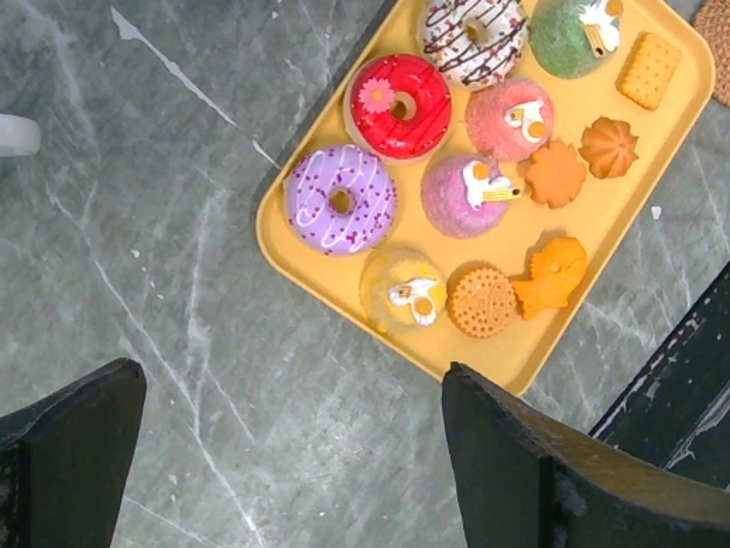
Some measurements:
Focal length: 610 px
point (308, 335) z distance from camera = 15.7 in.
Distance (point (290, 318), point (308, 335)) = 0.7 in.
point (290, 318) observed depth = 15.6 in.
range to point (367, 401) = 16.2 in.
measured distance point (535, 538) to point (105, 259) = 13.2 in.
point (535, 538) camera depth = 3.4 in.
point (307, 305) depth (from camera) = 15.7 in.
lens-to-point (105, 259) distance = 14.3 in.
